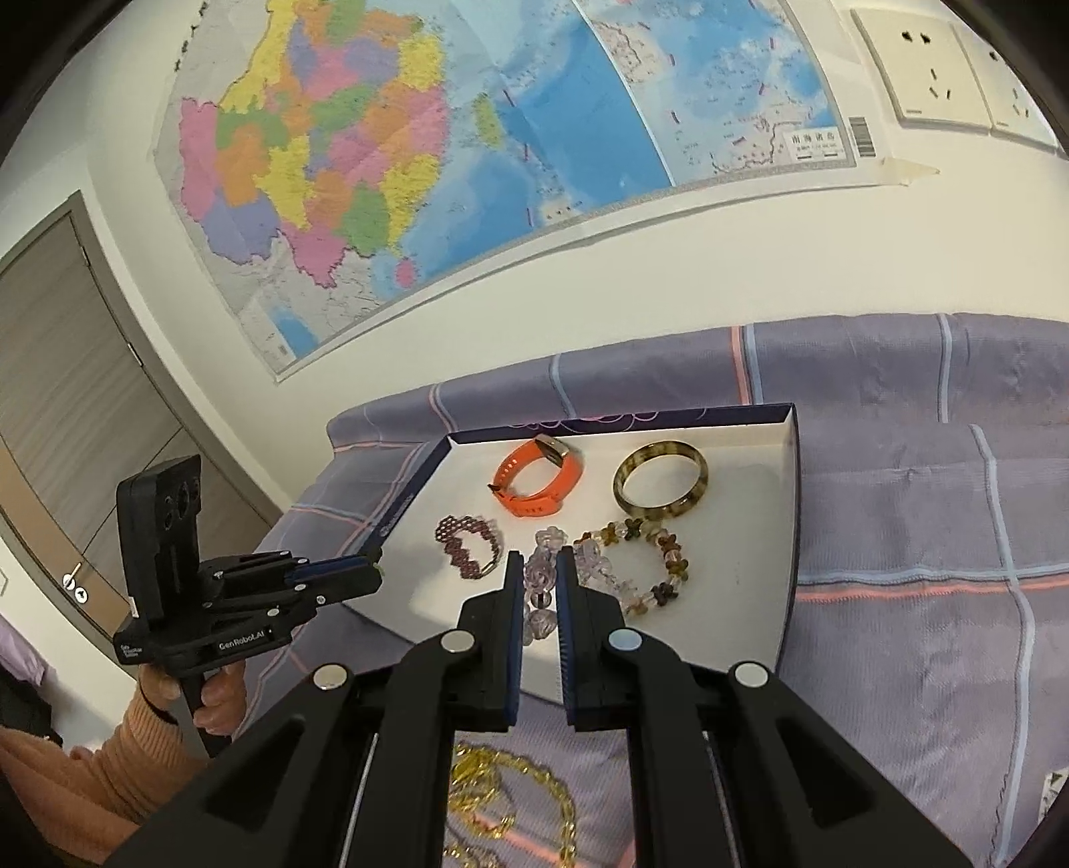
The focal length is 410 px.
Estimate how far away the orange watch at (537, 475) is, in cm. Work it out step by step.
Physical size: about 6.2 cm
Edge pixels: (512, 514), (560, 441)
Size in the image = sqrt((560 - 512)^2 + (514 - 441)^2) = 87 px
Depth = focal length * physical size / size in the image = 410 * 6.2 / 87 = 29.2 cm
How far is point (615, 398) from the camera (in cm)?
34.5
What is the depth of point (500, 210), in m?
0.291
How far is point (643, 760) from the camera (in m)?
0.046
